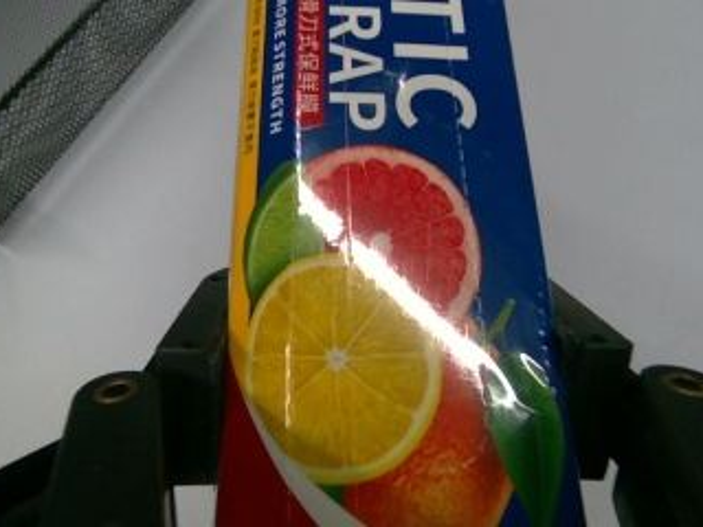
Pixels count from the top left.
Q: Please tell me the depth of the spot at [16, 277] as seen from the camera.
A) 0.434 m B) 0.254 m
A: B) 0.254 m
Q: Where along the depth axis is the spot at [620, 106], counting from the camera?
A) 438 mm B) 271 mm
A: B) 271 mm
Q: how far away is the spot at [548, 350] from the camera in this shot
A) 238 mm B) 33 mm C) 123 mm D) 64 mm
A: D) 64 mm
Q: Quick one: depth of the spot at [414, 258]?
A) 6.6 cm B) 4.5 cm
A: A) 6.6 cm
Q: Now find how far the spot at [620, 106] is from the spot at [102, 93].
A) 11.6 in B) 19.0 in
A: A) 11.6 in
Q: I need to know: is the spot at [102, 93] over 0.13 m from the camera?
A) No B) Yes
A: B) Yes
